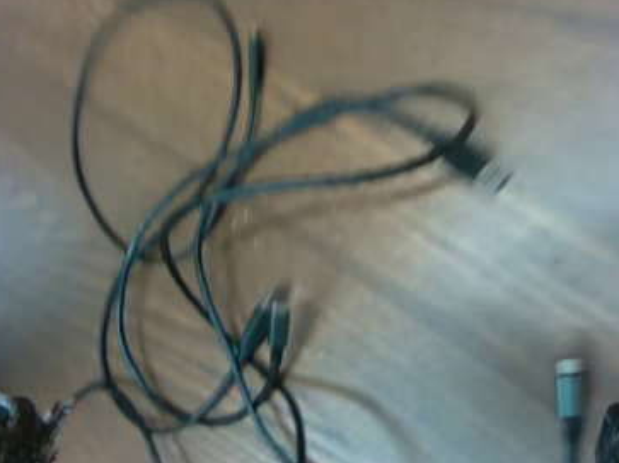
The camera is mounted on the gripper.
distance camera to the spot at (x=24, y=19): 45.9 centimetres.
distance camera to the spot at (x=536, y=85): 27.4 centimetres.
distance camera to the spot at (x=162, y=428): 37.4 centimetres.
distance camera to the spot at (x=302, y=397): 32.7 centimetres.
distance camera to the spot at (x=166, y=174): 38.2 centimetres.
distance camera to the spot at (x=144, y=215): 38.9 centimetres.
